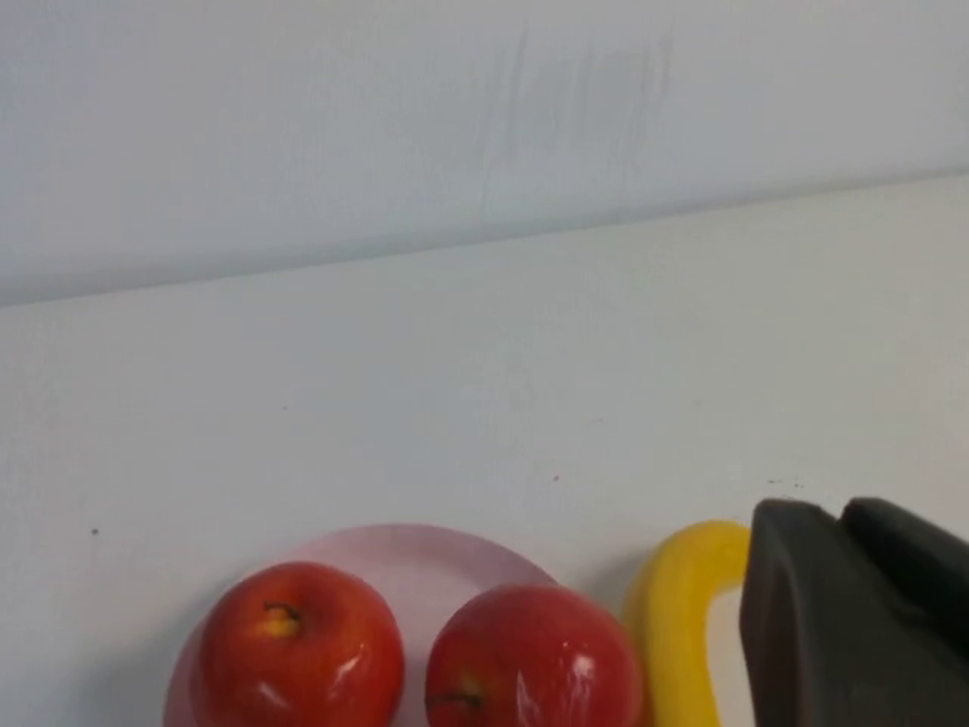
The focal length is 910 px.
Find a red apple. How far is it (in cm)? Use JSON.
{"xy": [530, 655], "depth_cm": 32.2}
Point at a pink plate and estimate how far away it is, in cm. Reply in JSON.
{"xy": [426, 568], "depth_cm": 44.3}
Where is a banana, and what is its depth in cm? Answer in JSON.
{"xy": [698, 564], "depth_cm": 41.0}
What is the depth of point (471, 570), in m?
0.44
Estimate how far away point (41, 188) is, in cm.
57.7
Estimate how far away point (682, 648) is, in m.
0.37
